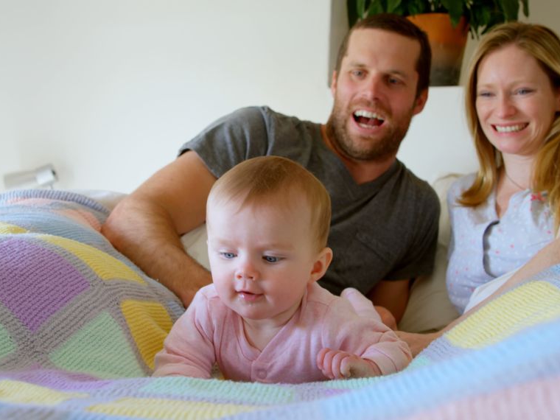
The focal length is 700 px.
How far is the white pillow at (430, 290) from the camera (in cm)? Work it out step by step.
Endpoints: (460, 174), (423, 333)
True size ~ 37.9 cm
Size in the image = sqrt((460 - 423)**2 + (333 - 174)**2) = 163 px
Depth = focal length * true size / size in the image = 700 * 37.9 / 163 = 162.8 cm
